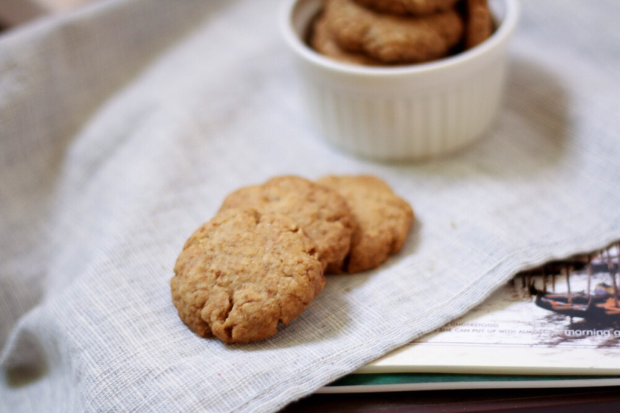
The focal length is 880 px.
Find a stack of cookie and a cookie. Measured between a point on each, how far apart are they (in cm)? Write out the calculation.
Stack of cookie: at (282, 250), depth ≈ 33.3 cm
Cookie: at (245, 276), depth ≈ 32.7 cm
Gap in the image plane ≈ 1.6 cm
Depth gap = 33.3 - 32.7 = 0.6 cm
Total distance = √(gap in the image plane² + depth gap²) = √(1.6² + 0.6²) = 1.7 cm
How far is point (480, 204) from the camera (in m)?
0.39
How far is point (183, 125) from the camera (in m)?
0.43
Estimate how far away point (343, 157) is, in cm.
42.7
